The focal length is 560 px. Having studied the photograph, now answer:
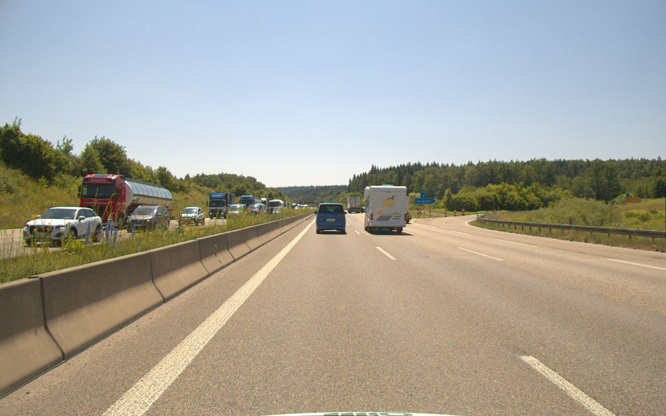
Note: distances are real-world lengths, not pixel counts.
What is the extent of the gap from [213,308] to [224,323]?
47.5 inches

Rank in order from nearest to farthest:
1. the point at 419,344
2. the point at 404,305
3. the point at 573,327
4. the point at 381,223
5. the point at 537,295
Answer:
1. the point at 419,344
2. the point at 573,327
3. the point at 404,305
4. the point at 537,295
5. the point at 381,223

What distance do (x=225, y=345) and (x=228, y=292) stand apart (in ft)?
12.8

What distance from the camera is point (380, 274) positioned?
1336 centimetres

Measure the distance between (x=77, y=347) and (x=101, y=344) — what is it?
1.77ft

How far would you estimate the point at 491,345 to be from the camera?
253 inches

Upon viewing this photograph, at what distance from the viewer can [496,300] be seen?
967cm

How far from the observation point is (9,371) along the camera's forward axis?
4661mm

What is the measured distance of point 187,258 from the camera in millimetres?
11257

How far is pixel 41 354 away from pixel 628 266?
15.2 metres

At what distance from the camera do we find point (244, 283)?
1152 centimetres

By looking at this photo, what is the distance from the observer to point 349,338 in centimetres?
668

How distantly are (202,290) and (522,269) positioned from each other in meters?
8.39

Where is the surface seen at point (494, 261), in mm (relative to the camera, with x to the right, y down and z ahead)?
(4695, 1635, 16910)

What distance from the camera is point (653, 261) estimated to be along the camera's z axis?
58.0ft

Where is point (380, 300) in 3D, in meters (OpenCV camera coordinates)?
(0.71, 1.54, 9.44)

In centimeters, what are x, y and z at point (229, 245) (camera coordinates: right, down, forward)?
(-313, 113, 1613)

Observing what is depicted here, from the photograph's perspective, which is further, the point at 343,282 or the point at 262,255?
the point at 262,255

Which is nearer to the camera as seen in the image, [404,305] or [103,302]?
[103,302]

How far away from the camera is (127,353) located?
233 inches

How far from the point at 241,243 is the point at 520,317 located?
38.6 feet

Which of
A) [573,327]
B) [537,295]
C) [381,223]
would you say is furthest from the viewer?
[381,223]
